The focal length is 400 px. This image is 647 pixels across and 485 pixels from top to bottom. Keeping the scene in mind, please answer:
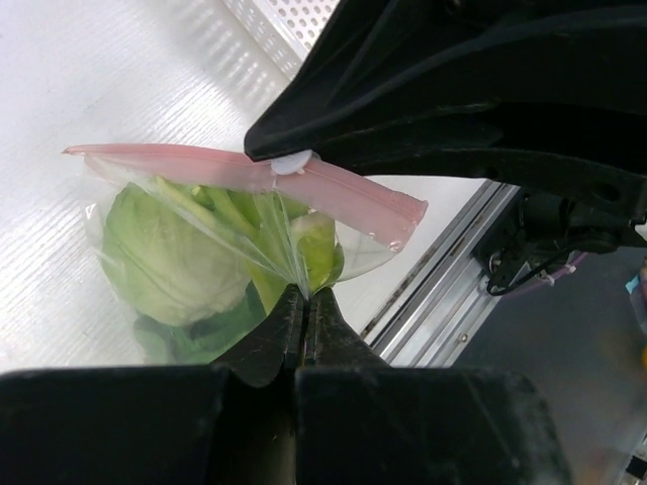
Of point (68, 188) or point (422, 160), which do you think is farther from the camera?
point (68, 188)

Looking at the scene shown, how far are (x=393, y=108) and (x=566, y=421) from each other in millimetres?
634

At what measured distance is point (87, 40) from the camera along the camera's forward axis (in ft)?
0.979

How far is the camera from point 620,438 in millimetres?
625

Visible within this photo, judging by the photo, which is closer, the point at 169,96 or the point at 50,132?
the point at 50,132

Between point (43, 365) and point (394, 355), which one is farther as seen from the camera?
point (394, 355)

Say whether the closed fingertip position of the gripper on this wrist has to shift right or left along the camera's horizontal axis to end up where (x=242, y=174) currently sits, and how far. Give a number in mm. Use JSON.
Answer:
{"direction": "left", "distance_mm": 27}

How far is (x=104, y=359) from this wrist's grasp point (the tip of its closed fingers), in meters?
0.247

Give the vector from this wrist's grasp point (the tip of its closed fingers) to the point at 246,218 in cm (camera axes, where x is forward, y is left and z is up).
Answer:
(2.2, 2.9, 2.9)

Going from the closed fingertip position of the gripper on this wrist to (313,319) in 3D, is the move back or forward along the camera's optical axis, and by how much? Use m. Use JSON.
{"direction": "back", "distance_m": 0.045}

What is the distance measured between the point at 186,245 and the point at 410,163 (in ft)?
0.493

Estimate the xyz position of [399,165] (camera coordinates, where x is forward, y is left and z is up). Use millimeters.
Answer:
(135, -25, 28)

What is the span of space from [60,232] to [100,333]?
8.4 centimetres

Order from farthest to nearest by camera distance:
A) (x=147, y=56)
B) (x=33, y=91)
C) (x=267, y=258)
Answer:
(x=147, y=56), (x=33, y=91), (x=267, y=258)

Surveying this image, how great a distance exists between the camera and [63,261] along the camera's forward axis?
298 millimetres

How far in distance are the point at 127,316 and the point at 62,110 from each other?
0.164m

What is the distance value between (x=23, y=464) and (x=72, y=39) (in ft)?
1.176

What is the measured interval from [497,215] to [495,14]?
431 millimetres

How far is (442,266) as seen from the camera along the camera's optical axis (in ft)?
1.500

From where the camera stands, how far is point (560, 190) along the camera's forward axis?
119 mm

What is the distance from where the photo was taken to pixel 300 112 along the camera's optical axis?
127 millimetres

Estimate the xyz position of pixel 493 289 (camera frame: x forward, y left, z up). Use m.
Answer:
(0.487, -0.207, -0.051)

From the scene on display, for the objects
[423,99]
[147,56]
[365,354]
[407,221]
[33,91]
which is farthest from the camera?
[147,56]

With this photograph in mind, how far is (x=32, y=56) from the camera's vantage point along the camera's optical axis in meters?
0.285

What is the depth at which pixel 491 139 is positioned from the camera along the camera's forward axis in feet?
0.368

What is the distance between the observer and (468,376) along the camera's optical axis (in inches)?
1.32

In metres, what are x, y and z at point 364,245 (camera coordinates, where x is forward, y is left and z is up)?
(0.131, -0.013, 0.001)
